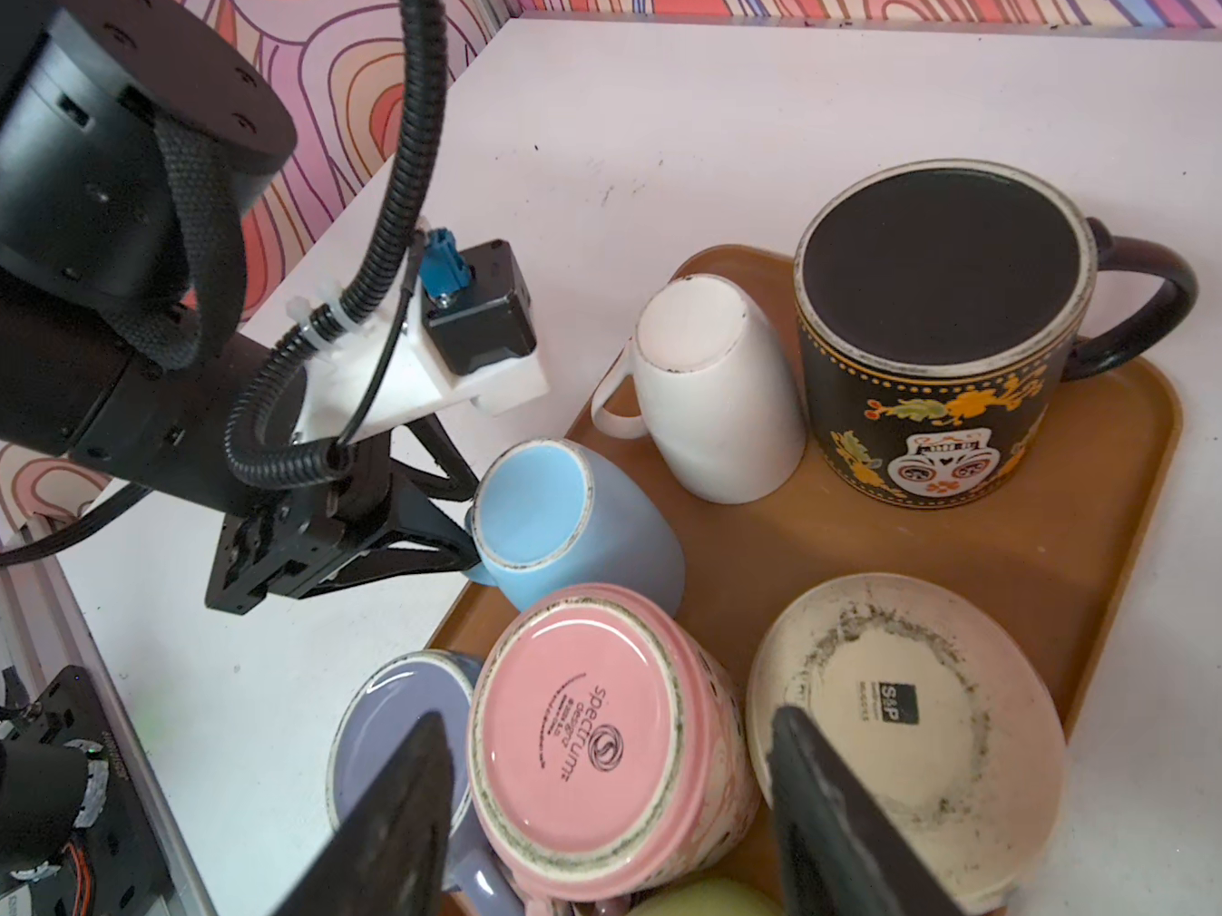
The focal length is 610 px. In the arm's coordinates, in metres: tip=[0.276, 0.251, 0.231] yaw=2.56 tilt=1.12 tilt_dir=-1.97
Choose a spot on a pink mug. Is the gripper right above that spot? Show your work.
Pink mug: pixel (612, 779)
Going straight down, the gripper lands at: (738, 798)
Offset right in the picture ~ -0.032 m
Offset up in the picture ~ 0.004 m
Picture right, in the arm's axes = (cos(yaw), sin(yaw)) = (cos(2.56), sin(2.56)) = (-0.836, 0.549)
Picture up, in the arm's axes = (-sin(yaw), cos(yaw)) = (-0.549, -0.836)
Move = offset right * picture right + offset up * picture up = -0.032 * (-0.836, 0.549) + 0.004 * (-0.549, -0.836) = (0.025, -0.021) m
New position = tip + move = (0.276, 0.251) + (0.025, -0.021) = (0.301, 0.230) m
Length of the move = sqrt(0.025**2 + (-0.021)**2) = 0.033 m
Lined up (within 0.02 m)? 0.033 >= 0.02, so no
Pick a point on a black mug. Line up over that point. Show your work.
Black mug: pixel (945, 266)
Going straight down, the gripper lands at: (738, 798)
Offset right in the picture ~ 0.107 m
Offset up in the picture ~ 0.155 m
Picture right, in the arm's axes = (cos(yaw), sin(yaw)) = (cos(2.56), sin(2.56)) = (-0.836, 0.549)
Picture up, in the arm's axes = (-sin(yaw), cos(yaw)) = (-0.549, -0.836)
Move = offset right * picture right + offset up * picture up = 0.107 * (-0.836, 0.549) + 0.155 * (-0.549, -0.836) = (-0.175, -0.071) m
New position = tip + move = (0.276, 0.251) + (-0.175, -0.071) = (0.101, 0.180) m
Length of the move = sqrt((-0.175)**2 + (-0.071)**2) = 0.189 m
Lined up already (within 0.02 m)? 0.189 >= 0.02, so no
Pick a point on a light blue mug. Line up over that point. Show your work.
Light blue mug: pixel (564, 522)
Going straight down, the gripper lands at: (738, 798)
Offset right in the picture ~ -0.054 m
Offset up in the picture ~ 0.090 m
Picture right, in the arm's axes = (cos(yaw), sin(yaw)) = (cos(2.56), sin(2.56)) = (-0.836, 0.549)
Picture up, in the arm's axes = (-sin(yaw), cos(yaw)) = (-0.549, -0.836)
Move = offset right * picture right + offset up * picture up = -0.054 * (-0.836, 0.549) + 0.090 * (-0.549, -0.836) = (-0.004, -0.105) m
New position = tip + move = (0.276, 0.251) + (-0.004, -0.105) = (0.272, 0.146) m
Length of the move = sqrt((-0.004)**2 + (-0.105)**2) = 0.105 m
Lined up already (within 0.02 m)? 0.105 >= 0.02, so no
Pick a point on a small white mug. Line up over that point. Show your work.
Small white mug: pixel (721, 409)
Going straight down, the gripper lands at: (738, 798)
Offset right in the picture ~ 0.012 m, after correcting for the viewing angle (in raw pixels, the point is left of the landing spot)
Offset up in the picture ~ 0.138 m
Picture right, in the arm's axes = (cos(yaw), sin(yaw)) = (cos(2.56), sin(2.56)) = (-0.836, 0.549)
Picture up, in the arm's axes = (-sin(yaw), cos(yaw)) = (-0.549, -0.836)
Move = offset right * picture right + offset up * picture up = 0.012 * (-0.836, 0.549) + 0.138 * (-0.549, -0.836) = (-0.086, -0.109) m
New position = tip + move = (0.276, 0.251) + (-0.086, -0.109) = (0.190, 0.142) m
Length of the move = sqrt((-0.086)**2 + (-0.109)**2) = 0.139 m
Lined up already (within 0.02 m)? 0.139 >= 0.02, so no
